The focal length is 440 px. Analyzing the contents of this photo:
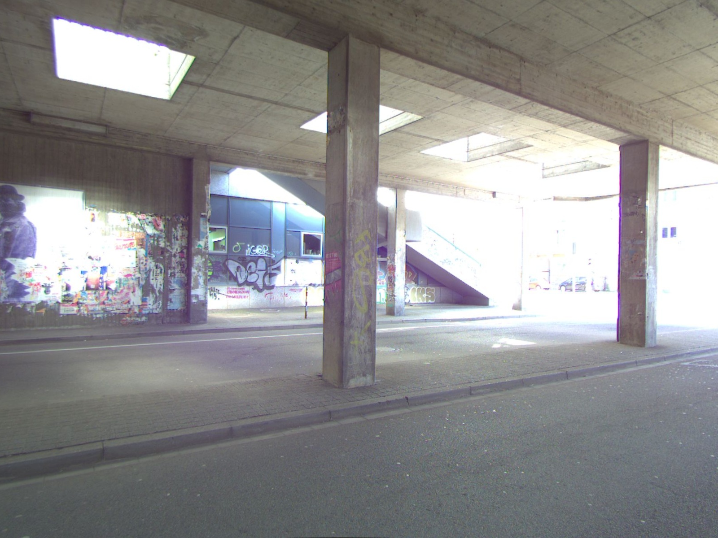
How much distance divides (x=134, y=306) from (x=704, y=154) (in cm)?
1456

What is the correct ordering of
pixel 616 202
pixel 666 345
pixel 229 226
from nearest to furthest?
1. pixel 666 345
2. pixel 616 202
3. pixel 229 226

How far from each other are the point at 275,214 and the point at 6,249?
8959mm

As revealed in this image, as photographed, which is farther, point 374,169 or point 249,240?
point 249,240

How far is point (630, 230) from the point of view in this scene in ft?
30.6

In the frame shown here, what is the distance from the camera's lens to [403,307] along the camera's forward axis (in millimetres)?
17618

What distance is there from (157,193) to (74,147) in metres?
2.12

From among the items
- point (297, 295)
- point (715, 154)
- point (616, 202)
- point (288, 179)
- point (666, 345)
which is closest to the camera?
point (666, 345)

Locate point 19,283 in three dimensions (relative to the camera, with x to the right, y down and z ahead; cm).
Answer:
(-798, 33, 1010)

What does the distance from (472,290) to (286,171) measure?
1173 cm

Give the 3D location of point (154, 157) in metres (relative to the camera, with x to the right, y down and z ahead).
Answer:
(-5.51, -2.89, 11.75)

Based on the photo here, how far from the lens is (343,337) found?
17.1 feet

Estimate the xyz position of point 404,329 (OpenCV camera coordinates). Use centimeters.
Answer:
(120, 152, 1166)

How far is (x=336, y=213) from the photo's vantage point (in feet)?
17.3

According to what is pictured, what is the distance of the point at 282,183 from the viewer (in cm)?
1571

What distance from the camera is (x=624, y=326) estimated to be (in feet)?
30.6

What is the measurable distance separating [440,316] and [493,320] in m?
2.10

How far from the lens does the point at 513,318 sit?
50.2 feet

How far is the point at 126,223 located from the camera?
37.2ft

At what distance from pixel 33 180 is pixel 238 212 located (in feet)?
23.0

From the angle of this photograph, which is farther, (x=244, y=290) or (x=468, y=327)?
(x=244, y=290)

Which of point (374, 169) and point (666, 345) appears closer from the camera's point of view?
point (374, 169)

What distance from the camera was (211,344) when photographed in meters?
8.78
